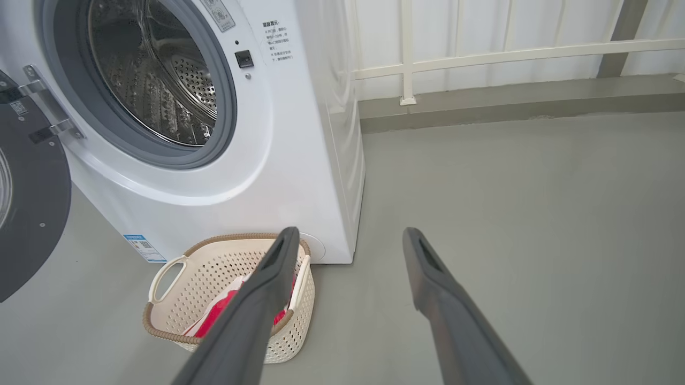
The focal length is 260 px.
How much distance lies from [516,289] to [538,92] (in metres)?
1.050

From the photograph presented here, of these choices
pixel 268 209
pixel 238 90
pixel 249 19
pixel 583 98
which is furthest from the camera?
pixel 583 98

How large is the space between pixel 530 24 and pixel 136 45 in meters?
1.467

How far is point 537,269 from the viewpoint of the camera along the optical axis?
565 millimetres

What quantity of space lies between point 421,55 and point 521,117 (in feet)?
1.707

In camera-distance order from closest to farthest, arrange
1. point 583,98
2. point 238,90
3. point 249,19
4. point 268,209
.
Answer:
point 249,19, point 238,90, point 268,209, point 583,98

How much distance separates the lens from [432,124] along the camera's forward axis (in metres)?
1.180

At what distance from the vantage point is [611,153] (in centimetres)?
83.2

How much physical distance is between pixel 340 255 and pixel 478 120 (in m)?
0.949

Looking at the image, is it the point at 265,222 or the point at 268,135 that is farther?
the point at 265,222

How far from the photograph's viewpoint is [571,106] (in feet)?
3.442

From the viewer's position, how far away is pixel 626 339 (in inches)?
16.82

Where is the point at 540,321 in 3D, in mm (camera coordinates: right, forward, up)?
(373, 481, -201)

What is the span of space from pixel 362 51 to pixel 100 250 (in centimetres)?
133.4

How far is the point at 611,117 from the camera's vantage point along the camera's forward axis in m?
1.012

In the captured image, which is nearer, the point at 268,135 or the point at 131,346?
the point at 268,135

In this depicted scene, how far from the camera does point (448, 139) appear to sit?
108.0 cm

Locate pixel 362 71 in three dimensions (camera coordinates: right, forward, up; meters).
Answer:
(0.096, 1.197, 0.652)

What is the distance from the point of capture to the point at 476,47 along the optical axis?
45.38 inches

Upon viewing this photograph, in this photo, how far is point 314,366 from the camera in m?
0.490

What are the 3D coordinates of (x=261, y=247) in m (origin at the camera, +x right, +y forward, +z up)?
(-0.182, 0.597, -0.076)

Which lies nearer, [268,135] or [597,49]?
[268,135]

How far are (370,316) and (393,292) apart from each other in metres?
0.076
